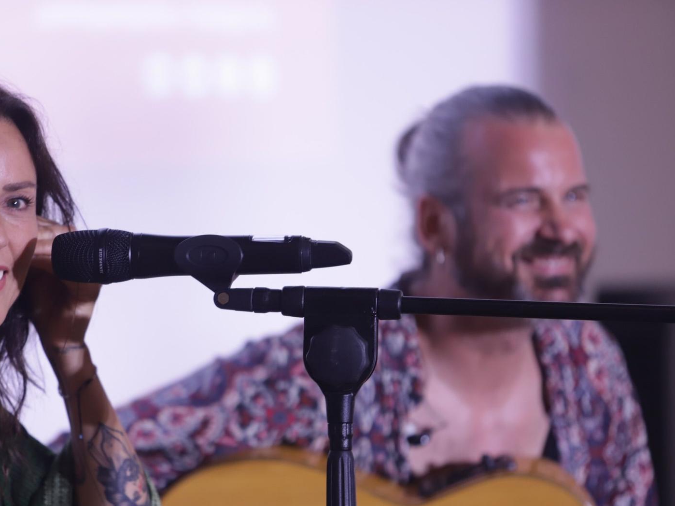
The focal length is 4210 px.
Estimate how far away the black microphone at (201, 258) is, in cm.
363.6
